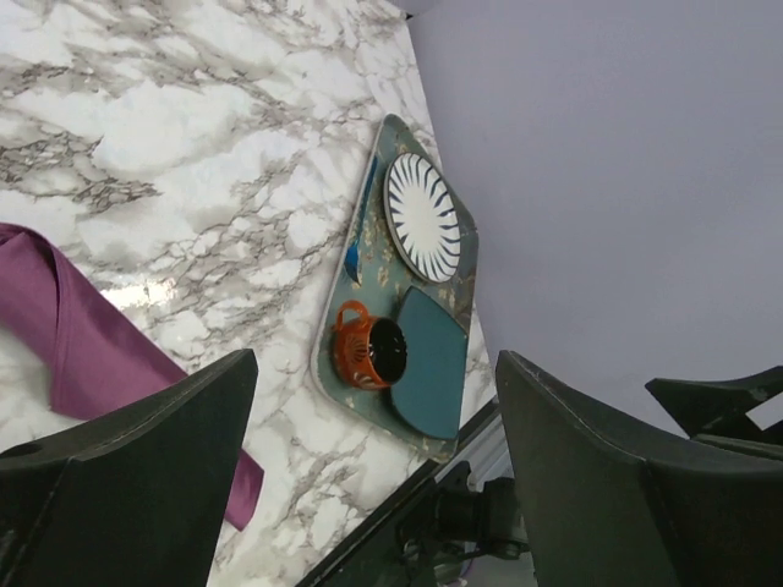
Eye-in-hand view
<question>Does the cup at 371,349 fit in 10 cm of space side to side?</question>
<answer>Yes.</answer>
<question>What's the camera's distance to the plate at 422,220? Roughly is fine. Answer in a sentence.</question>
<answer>The camera is separated from the plate at 422,220 by 74 cm.</answer>
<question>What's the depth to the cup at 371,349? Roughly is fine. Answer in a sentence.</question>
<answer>The depth of the cup at 371,349 is 51 cm.</answer>
